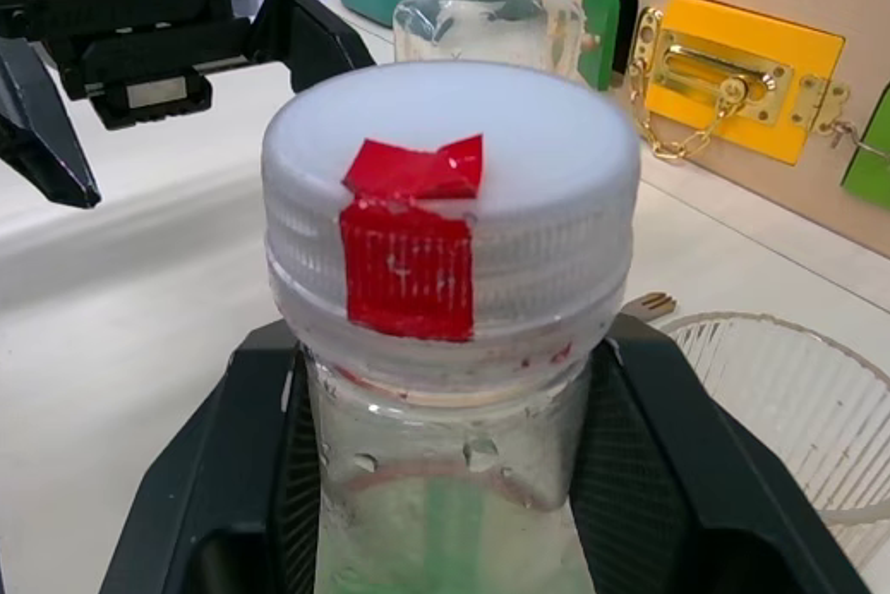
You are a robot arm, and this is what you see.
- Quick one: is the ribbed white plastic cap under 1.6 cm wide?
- no
